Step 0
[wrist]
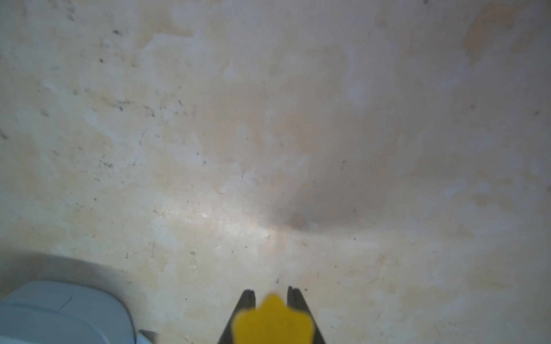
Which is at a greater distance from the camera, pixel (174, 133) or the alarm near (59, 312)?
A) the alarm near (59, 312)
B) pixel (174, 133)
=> A
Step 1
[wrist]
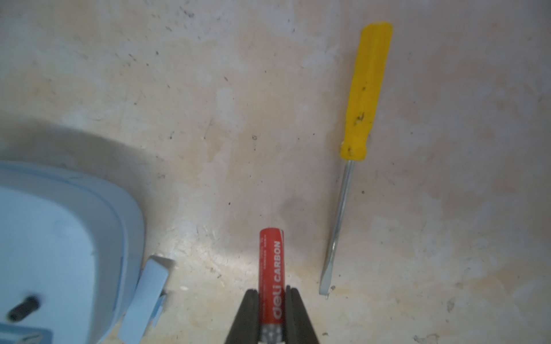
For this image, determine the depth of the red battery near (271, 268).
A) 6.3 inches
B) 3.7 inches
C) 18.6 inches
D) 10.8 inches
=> B
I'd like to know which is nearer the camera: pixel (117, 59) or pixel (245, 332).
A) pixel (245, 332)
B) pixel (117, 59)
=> A
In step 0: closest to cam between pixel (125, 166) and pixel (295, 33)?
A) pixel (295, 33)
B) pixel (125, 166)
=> A
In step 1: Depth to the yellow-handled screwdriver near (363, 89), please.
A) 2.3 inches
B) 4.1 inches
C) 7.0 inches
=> B
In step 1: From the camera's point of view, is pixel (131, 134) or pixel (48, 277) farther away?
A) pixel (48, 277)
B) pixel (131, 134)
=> B
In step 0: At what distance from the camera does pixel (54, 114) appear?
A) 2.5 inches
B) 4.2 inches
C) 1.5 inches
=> B
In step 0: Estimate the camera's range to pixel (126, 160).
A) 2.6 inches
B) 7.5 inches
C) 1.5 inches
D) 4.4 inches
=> D
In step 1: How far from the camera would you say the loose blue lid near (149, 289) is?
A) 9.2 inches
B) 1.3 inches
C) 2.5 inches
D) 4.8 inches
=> D
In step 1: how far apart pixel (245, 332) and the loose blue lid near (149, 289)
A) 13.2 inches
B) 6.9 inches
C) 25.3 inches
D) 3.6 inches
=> D
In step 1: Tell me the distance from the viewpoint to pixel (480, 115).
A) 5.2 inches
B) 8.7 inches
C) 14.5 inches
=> A
